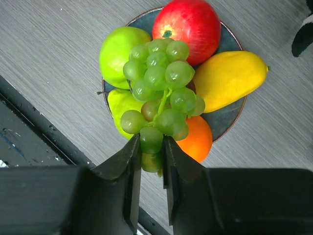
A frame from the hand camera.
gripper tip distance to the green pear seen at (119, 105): 12.0 centimeters.
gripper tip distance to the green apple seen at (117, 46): 13.2 centimeters.
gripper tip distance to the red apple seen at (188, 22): 13.3 centimeters.
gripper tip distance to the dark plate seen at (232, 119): 16.7 centimeters.
